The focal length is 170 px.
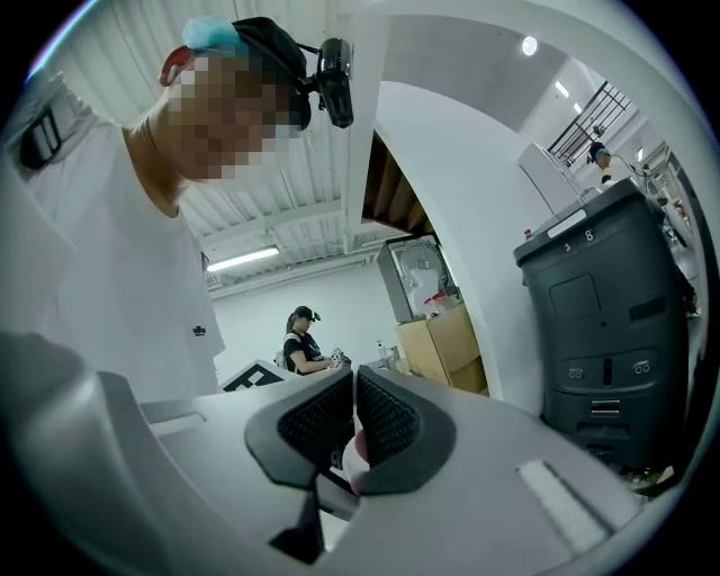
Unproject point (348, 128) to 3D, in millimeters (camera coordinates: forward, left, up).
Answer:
(1051, 89, 1237)

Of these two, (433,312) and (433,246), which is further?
(433,246)

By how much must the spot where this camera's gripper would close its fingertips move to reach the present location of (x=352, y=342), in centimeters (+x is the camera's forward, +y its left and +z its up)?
(307.4, 12.6, -103.8)

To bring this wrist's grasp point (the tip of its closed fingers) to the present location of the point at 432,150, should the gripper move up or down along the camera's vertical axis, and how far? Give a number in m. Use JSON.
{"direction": "up", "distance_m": 0.945}

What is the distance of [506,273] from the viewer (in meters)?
0.669

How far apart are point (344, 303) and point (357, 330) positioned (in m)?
0.596

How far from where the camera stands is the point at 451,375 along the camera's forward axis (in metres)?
0.670

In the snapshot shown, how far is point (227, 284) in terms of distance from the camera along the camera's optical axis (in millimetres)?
3127

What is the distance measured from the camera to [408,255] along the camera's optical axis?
1648 mm

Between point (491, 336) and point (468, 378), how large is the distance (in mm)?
244

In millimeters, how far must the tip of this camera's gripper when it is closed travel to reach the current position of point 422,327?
759

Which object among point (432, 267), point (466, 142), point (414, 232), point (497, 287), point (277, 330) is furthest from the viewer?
point (277, 330)

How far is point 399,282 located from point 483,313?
3.233 feet

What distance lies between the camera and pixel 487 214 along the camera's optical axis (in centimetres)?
76.0

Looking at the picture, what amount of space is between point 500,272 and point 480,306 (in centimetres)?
21.8

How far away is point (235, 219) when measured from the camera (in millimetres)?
1872

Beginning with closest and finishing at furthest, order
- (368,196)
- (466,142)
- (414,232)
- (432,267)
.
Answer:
(466,142), (432,267), (368,196), (414,232)

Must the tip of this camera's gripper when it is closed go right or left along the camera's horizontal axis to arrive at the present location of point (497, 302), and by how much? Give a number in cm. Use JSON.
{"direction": "right", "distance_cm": 62.1}

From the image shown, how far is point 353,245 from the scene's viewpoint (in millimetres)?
3032

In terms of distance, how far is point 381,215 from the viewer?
238.1 cm

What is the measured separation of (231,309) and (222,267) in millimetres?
1533

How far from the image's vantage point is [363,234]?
2821 mm

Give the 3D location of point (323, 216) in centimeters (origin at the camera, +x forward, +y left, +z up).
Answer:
(214.1, 48.0, 92.6)

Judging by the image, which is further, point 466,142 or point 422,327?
point 466,142

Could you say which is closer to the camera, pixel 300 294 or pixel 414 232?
pixel 414 232

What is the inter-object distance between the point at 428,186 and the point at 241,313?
13.042 feet

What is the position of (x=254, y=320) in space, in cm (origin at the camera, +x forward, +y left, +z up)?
(322.2, 221.0, -71.8)
